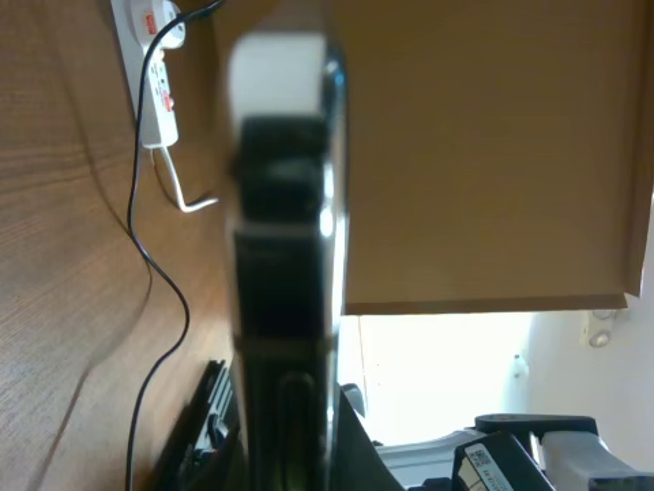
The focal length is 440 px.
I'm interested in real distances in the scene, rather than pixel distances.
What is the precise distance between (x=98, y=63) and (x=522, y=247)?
0.801 m

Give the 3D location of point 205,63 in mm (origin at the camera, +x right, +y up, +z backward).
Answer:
(-209, 311, -746)

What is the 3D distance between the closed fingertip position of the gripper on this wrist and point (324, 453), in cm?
3.2

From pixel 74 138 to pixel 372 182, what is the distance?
0.596 meters

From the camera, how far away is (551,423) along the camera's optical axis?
501 mm

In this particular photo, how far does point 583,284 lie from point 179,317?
2.597ft

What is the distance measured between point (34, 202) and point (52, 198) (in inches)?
0.76

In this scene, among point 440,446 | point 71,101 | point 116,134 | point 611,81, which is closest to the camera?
point 71,101

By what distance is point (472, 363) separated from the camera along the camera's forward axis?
269.4cm

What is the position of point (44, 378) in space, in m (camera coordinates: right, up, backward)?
(-0.201, -0.094, -0.303)

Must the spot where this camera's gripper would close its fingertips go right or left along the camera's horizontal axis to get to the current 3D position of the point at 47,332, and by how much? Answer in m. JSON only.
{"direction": "left", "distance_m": 0.198}

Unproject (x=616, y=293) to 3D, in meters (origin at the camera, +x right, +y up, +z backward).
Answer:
(0.583, -0.098, -0.913)

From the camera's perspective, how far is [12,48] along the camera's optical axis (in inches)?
11.80

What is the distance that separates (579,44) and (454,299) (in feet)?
1.707

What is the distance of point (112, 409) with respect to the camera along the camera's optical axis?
1.264 ft

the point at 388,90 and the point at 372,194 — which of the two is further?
the point at 372,194

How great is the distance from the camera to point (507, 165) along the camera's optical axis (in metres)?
0.853

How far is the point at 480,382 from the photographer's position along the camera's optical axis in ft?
8.931

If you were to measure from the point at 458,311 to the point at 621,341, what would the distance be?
82.55 inches

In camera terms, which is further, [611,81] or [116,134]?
[611,81]

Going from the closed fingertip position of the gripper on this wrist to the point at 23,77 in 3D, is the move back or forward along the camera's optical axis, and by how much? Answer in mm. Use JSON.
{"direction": "forward", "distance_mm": 213}

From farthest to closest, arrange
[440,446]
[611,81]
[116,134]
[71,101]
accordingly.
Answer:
[611,81] → [440,446] → [116,134] → [71,101]

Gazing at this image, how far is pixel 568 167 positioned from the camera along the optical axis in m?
0.849

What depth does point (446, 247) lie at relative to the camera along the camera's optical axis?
0.912 metres

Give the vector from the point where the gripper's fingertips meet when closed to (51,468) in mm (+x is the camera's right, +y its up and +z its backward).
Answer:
(-190, -124, -207)

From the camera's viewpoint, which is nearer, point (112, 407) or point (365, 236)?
point (112, 407)

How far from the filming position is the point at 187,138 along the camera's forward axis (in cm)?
63.0
